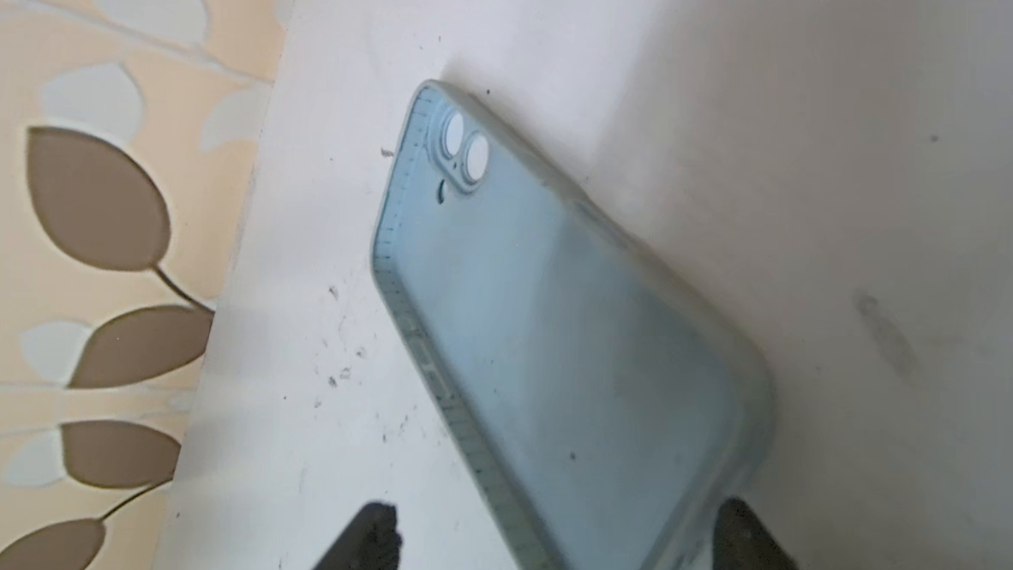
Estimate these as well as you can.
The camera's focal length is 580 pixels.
<question>What's the span of the blue-grey case along its longest direction (meters)? Leave out the unit.</question>
<answer>0.143</answer>
<question>What distance is the blue-grey case from the camera at (meters)? Leave out the unit.</question>
<answer>0.134</answer>
